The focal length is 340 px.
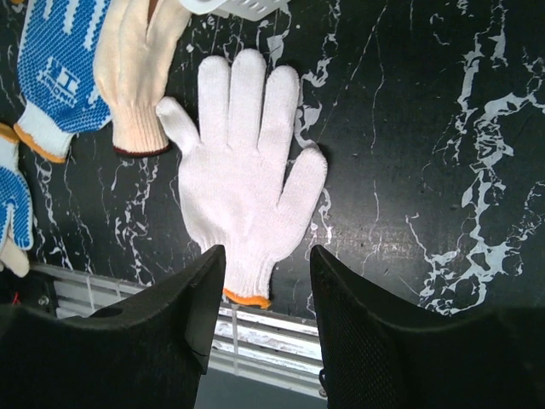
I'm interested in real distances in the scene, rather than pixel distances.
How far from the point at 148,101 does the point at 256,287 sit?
8.07 inches

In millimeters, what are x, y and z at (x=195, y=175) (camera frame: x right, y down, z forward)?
(-74, -32, 319)

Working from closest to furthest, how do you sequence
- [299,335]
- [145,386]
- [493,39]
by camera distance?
[145,386] → [493,39] → [299,335]

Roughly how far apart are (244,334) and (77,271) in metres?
0.242

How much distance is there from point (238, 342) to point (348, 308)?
33.3 centimetres

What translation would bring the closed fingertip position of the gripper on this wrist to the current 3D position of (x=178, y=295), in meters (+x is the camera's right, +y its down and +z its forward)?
(-0.022, 0.003, -0.063)

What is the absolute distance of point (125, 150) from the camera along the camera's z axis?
327 mm

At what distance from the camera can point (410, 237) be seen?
11.01 inches

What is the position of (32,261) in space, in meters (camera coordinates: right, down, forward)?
(-0.335, 0.074, 0.460)

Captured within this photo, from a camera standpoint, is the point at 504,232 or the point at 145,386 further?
the point at 504,232

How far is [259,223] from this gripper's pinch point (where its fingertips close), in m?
0.167

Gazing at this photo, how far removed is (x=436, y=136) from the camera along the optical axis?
25.1cm

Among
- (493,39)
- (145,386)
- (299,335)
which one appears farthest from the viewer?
(299,335)

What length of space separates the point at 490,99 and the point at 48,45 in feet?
1.333

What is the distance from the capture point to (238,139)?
0.299 meters

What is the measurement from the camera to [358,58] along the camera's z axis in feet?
0.828

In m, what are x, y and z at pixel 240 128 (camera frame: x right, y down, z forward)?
(-0.029, -0.070, 0.295)

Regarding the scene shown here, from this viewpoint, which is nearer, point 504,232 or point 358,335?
point 358,335

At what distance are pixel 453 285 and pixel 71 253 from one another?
0.440 meters

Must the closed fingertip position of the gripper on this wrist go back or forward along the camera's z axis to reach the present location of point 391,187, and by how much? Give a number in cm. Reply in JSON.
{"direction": "forward", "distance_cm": 12.4}

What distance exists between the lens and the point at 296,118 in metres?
0.282

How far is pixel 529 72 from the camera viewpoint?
0.221 meters

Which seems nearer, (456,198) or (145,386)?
(145,386)

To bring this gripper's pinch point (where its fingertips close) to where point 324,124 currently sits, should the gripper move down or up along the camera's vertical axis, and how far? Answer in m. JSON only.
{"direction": "up", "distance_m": 0.088}

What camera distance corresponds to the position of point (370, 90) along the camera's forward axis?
256mm

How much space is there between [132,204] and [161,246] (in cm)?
5.7

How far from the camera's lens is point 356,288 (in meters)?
0.092
